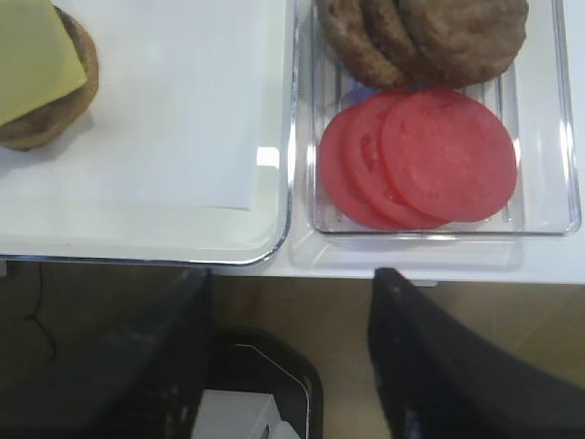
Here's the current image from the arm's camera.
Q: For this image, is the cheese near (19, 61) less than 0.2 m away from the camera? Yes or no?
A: no
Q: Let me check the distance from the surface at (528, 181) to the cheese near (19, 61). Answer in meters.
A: Somewhere around 0.304 m.
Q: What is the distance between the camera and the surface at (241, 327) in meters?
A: About 1.016 m.
